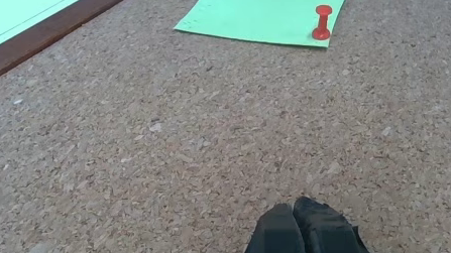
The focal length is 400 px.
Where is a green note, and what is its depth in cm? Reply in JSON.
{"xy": [263, 14], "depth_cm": 18.9}
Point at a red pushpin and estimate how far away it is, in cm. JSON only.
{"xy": [322, 22], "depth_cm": 17.1}
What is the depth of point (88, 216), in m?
0.113
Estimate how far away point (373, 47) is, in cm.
16.7
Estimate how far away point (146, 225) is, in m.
0.111
